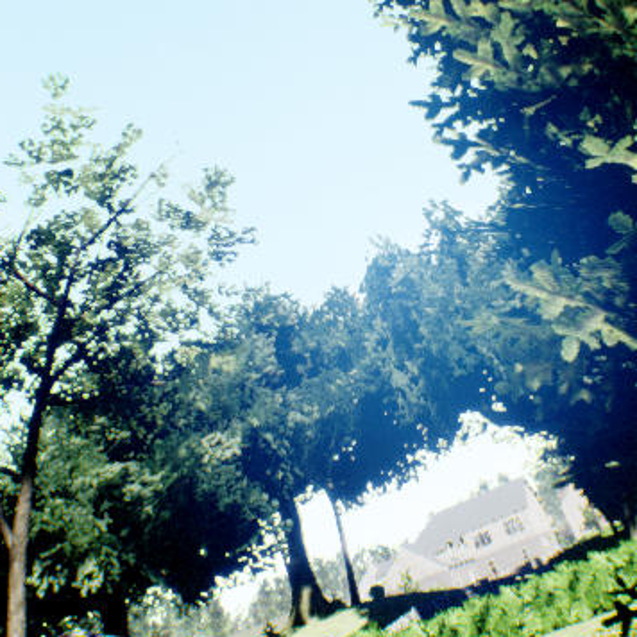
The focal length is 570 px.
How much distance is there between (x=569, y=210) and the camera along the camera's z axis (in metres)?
8.65

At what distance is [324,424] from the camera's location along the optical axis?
51.1 metres

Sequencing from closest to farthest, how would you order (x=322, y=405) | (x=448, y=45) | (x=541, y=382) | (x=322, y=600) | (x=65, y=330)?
(x=541, y=382) < (x=448, y=45) < (x=65, y=330) < (x=322, y=405) < (x=322, y=600)

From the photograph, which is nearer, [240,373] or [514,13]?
[514,13]

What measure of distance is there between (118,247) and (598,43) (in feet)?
61.4

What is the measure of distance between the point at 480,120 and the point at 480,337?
2084cm

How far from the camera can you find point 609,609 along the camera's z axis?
23149 millimetres

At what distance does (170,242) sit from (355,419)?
2855cm

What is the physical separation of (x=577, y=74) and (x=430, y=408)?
100ft

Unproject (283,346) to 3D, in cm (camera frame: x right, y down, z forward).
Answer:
(-304, 233, 5715)

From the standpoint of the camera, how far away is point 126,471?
142 feet

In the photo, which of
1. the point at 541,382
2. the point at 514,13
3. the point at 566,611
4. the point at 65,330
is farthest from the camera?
the point at 566,611

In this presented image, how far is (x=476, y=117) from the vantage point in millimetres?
10569

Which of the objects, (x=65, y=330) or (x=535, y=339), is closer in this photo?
(x=535, y=339)

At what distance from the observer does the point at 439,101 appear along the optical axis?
10.9m

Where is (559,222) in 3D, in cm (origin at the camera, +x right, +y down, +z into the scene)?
(380, -151, 851)

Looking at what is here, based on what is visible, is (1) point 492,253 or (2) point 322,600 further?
(2) point 322,600

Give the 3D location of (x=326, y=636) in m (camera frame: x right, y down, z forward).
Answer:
(1.05, 24.18, 48.32)

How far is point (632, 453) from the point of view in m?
7.40

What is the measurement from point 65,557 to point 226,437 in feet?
37.9

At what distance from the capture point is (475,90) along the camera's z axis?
11.8 metres

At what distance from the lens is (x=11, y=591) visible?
21.7 meters

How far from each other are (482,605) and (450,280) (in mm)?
19477
